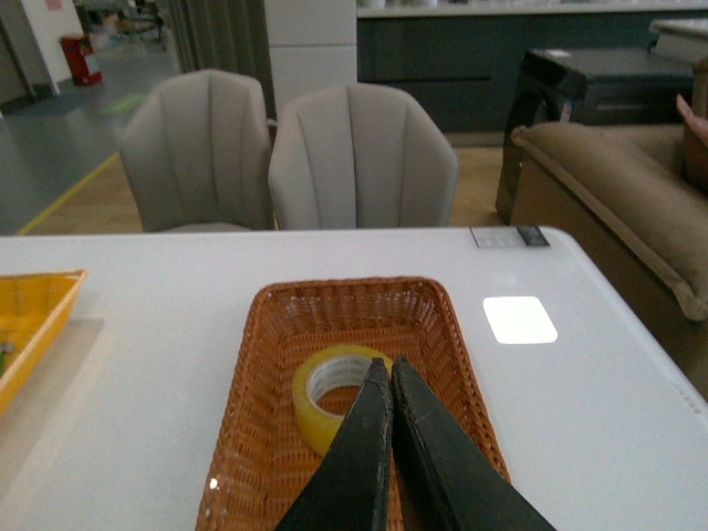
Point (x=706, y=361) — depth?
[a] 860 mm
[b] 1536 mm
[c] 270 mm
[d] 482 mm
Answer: [a]
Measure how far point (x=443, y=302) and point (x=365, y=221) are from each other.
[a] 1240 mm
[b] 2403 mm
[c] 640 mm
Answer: [c]
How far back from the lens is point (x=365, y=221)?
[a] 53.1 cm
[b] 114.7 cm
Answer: [b]
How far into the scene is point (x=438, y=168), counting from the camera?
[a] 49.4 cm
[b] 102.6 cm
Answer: [b]
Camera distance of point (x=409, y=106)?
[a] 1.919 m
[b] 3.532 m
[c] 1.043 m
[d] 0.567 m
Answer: [c]
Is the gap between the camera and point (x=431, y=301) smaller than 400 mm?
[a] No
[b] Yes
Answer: [a]
